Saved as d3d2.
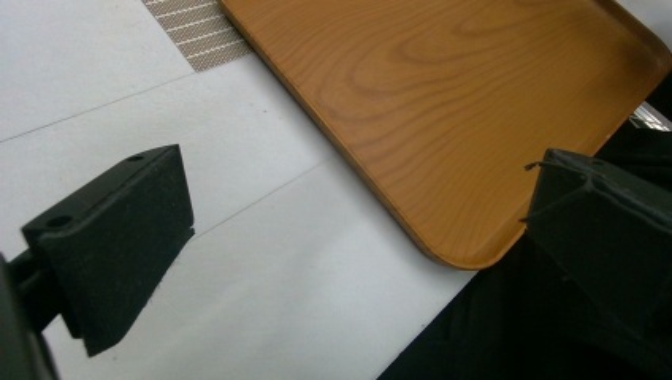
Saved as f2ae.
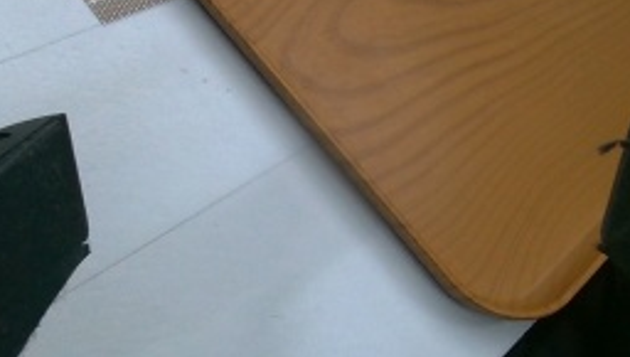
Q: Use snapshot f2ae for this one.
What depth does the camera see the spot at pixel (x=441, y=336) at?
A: 7.5 inches
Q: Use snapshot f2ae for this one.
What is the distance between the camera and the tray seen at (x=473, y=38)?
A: 10.2 inches
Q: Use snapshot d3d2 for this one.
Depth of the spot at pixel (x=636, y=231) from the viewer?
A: 2.4 inches
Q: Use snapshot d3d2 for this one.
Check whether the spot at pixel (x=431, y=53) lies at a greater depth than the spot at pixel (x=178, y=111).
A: yep
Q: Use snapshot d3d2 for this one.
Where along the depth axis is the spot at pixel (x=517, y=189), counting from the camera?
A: 9.1 inches
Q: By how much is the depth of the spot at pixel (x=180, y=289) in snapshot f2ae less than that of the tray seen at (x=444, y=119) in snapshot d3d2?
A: 2.6 inches
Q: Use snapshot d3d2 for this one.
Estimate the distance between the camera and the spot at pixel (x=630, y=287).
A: 2.5 inches
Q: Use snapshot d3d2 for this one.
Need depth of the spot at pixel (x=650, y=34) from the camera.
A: 13.7 inches
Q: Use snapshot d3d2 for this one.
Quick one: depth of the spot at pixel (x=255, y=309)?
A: 6.3 inches
